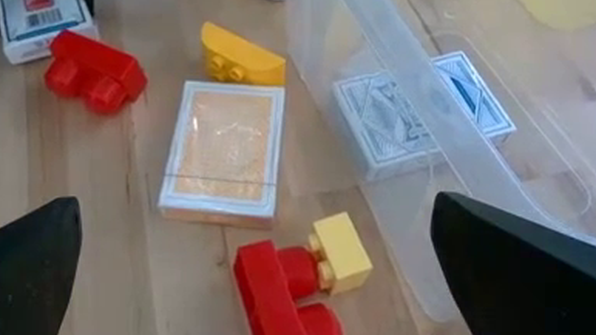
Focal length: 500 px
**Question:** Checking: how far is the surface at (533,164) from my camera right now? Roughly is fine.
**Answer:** Looking through the camera, the surface at (533,164) is about 13 inches away.

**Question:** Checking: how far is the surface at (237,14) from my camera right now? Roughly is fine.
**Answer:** Looking through the camera, the surface at (237,14) is about 15 inches away.

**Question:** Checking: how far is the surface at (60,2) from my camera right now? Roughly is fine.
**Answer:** Looking through the camera, the surface at (60,2) is about 14 inches away.

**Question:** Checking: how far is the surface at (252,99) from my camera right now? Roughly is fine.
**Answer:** Looking through the camera, the surface at (252,99) is about 13 inches away.

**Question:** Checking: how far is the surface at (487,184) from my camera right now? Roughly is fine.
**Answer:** Looking through the camera, the surface at (487,184) is about 8 inches away.

